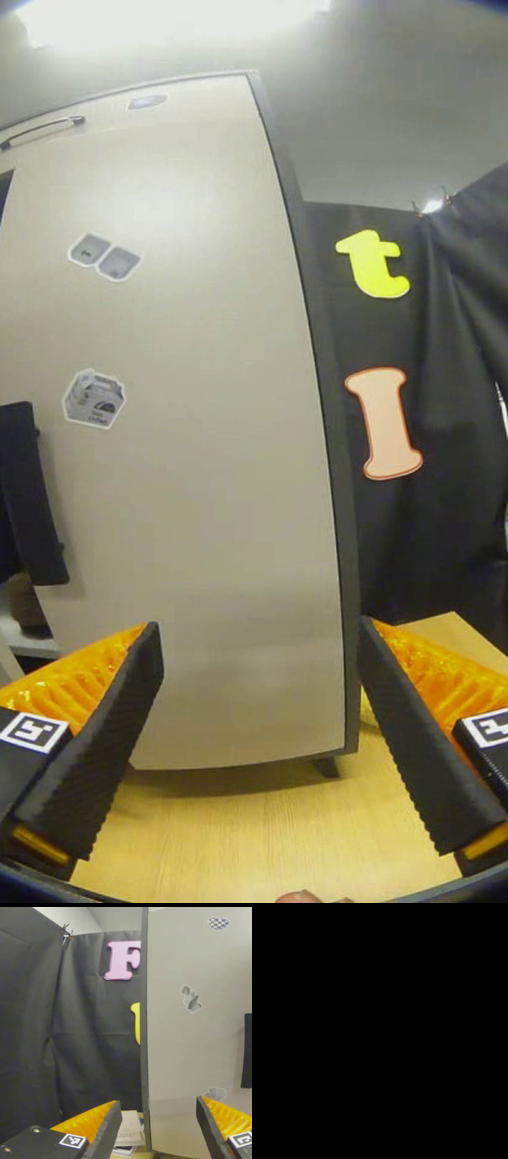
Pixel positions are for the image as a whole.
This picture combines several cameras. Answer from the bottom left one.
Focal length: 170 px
Q: What depth does the camera see pixel <156, 966> at in centimetres?
A: 36.8 cm
Q: which one closer to camera, pixel <36, 1119> or pixel <124, 948>?
A: pixel <36, 1119>
Q: Can you tell how far pixel <27, 1013> is from the camera in centimetres?
A: 91.1 cm
Q: Depth of pixel <69, 1065> from the viewer in centimetres?
A: 110.6 cm
Q: Tell me the distance from the viewpoint to pixel <101, 932>. Measure in centimetres.
A: 112.7 cm
Q: Tell me the distance between pixel <36, 1119> and pixel <200, 984>. Measure in centimetres.
A: 115.0 cm
